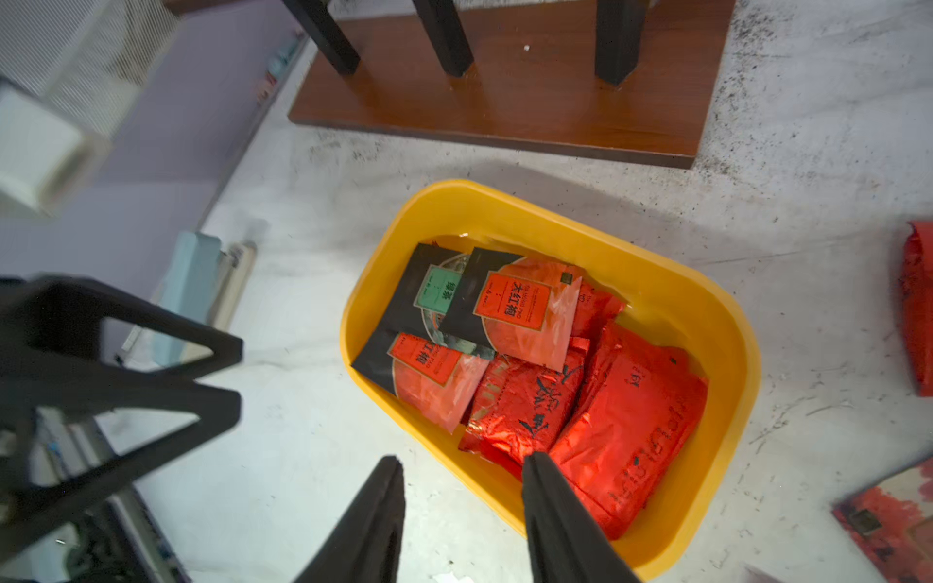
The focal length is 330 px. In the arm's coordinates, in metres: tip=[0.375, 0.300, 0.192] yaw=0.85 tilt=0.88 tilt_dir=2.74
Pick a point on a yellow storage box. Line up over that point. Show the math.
Yellow storage box: pixel (707, 302)
Spot straight below the gripper: (531, 444)
Gap right in the image ~ 0.104 m
Gap up in the image ~ 0.070 m
Image right, in the arm's axes = (cos(yaw), sin(yaw)) = (cos(0.85), sin(0.85)) = (0.660, 0.751)
Image up, in the arm's axes = (-sin(yaw), cos(yaw)) = (-0.751, 0.660)
Move = gap right * image right + gap up * image up = 0.104 * (0.660, 0.751) + 0.070 * (-0.751, 0.660) = (0.016, 0.124) m
Target = tip + move = (0.375, 0.300) + (0.016, 0.124) = (0.391, 0.424) m
Distance to move = sqrt(0.016**2 + 0.124**2) = 0.125 m
Lined up before moving (within 0.02 m)? 0.125 >= 0.02, so no
